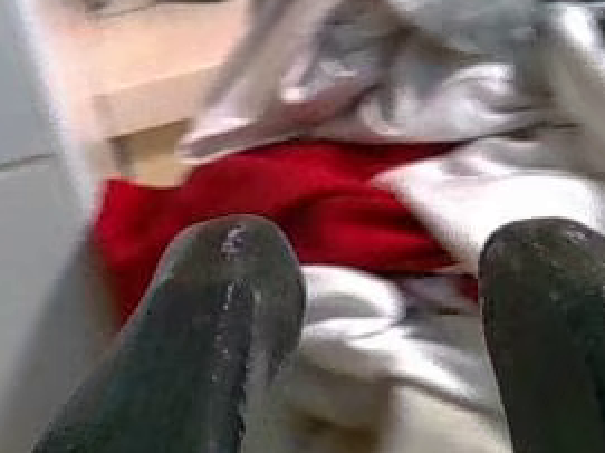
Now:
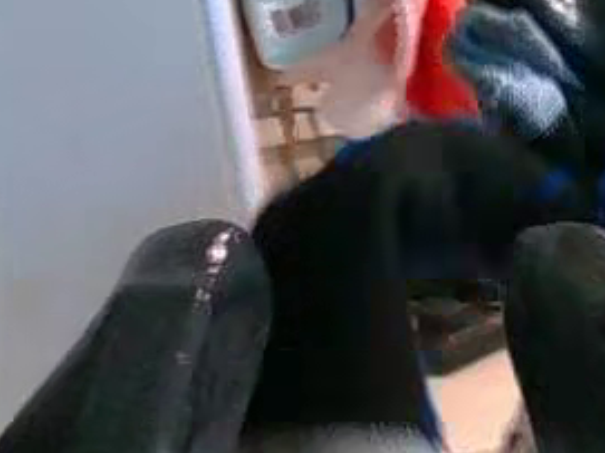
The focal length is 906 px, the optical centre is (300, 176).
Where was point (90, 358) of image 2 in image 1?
on the gripper
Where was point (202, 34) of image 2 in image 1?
out of view
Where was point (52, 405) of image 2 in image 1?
on the gripper
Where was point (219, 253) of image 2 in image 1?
on the gripper
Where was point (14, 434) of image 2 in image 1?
on the gripper
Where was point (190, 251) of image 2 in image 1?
on the gripper
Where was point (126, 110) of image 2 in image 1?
out of view
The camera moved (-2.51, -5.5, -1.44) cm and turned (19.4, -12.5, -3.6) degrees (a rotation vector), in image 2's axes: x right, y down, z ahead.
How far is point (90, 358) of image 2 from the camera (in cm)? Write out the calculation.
Same point in image 1: it moves with the camera, so can't triangulate
Depth ≈ 7.0 cm
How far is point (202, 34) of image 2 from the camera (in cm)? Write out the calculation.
Same point in image 1: out of view, so can't triangulate
Depth ≈ 36.9 cm
